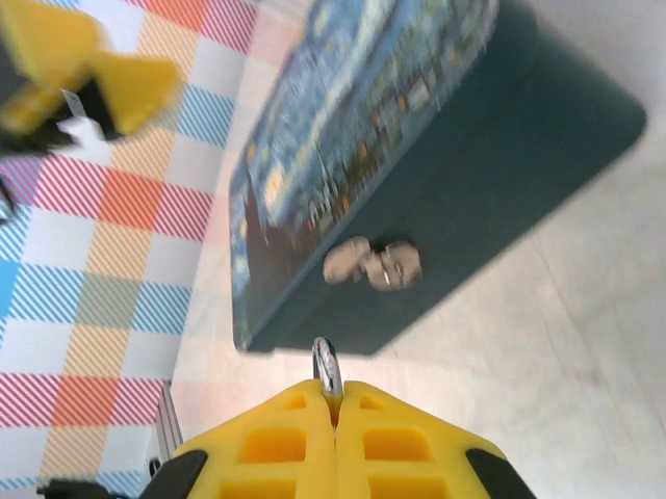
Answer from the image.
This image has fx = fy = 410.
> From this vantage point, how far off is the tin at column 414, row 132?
0.106 metres or so.
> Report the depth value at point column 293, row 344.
Approximately 0.189 metres.
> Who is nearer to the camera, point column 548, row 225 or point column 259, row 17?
Point column 548, row 225, by the look of it.
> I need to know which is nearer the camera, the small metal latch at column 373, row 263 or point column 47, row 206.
The small metal latch at column 373, row 263 is nearer the lens.
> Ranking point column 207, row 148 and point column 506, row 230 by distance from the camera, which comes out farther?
point column 207, row 148
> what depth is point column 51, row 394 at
0.662 metres, roughly.
